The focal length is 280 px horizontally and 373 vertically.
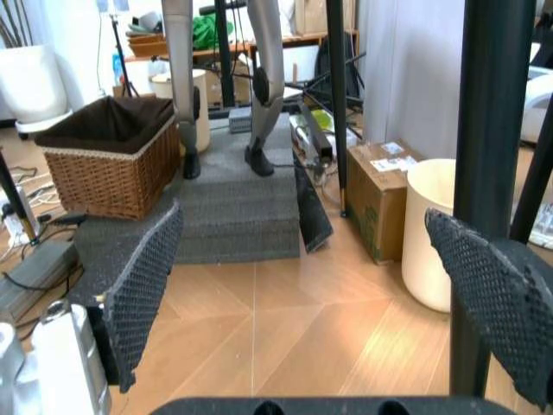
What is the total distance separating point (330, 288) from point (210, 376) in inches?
15.14

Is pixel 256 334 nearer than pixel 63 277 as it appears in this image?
Yes

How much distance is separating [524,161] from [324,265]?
3.842 ft

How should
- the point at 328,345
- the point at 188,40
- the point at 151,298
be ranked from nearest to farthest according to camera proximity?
the point at 151,298 → the point at 328,345 → the point at 188,40

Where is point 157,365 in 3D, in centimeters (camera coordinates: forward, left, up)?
(70.3, 29.5, -29.9)

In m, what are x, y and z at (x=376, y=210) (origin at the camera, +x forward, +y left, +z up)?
(0.852, -0.312, -0.006)

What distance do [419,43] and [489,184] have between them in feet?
2.655

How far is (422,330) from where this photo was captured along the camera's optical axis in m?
0.708

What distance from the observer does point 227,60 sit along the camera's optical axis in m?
1.713

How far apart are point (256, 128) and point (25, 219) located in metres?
0.955

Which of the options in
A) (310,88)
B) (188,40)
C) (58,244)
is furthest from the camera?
(310,88)

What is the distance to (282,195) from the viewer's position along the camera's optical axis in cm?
102.8

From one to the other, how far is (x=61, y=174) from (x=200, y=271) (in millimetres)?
518

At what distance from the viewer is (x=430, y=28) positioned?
2.786 ft

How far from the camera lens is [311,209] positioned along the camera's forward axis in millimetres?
1045

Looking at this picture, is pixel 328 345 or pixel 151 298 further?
pixel 328 345

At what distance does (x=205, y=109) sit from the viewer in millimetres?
1378

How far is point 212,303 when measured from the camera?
32.93 inches

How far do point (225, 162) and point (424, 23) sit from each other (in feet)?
2.804

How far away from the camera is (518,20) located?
213mm

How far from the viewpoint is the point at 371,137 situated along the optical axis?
1430mm

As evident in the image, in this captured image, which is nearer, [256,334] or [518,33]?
[518,33]

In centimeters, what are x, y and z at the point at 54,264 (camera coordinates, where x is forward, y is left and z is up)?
(94.5, 75.2, -14.7)
